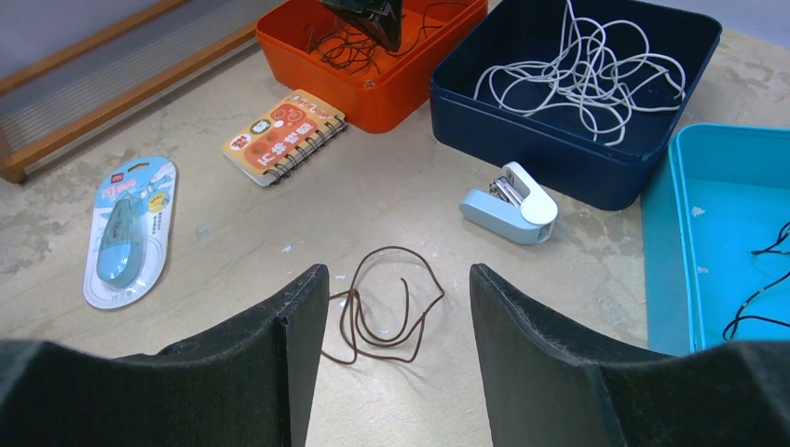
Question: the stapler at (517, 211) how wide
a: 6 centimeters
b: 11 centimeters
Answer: a

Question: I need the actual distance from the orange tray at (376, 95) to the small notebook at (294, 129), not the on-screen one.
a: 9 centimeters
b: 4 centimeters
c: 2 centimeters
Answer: a

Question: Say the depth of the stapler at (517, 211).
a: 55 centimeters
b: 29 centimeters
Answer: b

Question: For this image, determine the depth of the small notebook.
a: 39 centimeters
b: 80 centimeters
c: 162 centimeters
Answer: a

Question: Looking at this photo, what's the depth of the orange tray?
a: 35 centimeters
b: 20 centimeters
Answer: a

